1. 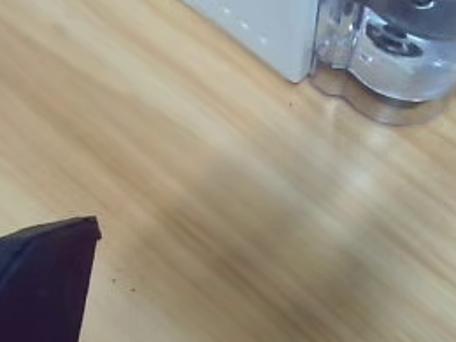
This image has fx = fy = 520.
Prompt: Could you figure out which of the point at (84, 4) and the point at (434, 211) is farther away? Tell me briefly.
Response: That's the point at (84, 4).

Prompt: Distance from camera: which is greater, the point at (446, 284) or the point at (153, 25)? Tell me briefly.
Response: The point at (153, 25), by depth.

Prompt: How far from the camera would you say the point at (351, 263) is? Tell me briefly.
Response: Estimated at 9.4 inches.

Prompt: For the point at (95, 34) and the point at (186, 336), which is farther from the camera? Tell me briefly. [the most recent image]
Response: The point at (95, 34).

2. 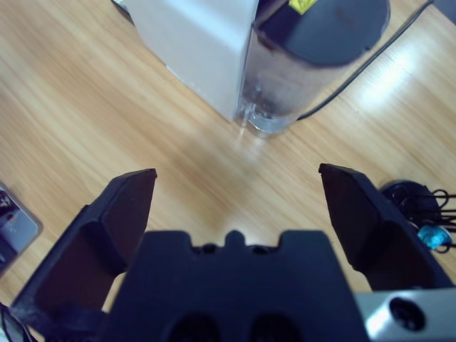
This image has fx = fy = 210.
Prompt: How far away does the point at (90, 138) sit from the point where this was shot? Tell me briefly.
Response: 11.3 inches.

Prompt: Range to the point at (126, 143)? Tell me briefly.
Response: Roughly 11.4 inches from the viewpoint.

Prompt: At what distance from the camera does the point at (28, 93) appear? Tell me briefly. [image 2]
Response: I'd estimate 11.3 inches.

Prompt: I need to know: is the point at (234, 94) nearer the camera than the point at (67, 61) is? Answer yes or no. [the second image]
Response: yes

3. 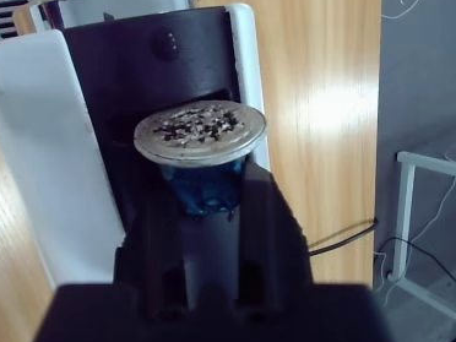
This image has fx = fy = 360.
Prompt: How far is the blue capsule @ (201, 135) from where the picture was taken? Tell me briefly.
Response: It's roughly 3.8 inches from the lens.

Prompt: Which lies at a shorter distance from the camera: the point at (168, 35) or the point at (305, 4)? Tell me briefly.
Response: Closer: the point at (168, 35)

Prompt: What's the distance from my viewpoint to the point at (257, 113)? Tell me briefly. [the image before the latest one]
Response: That's 9.6 inches.

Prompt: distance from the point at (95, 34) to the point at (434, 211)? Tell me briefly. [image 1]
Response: Somewhere around 7.8 inches.

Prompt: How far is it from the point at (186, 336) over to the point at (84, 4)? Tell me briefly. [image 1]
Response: Straight line: 7.3 inches.

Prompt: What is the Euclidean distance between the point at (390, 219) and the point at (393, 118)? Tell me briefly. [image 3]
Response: Estimated: 21.4 inches.

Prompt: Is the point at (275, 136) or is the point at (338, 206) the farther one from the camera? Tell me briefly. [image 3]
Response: The point at (338, 206) is deeper.

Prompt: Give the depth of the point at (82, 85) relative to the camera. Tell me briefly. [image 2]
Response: Somewhere near 11.6 inches.

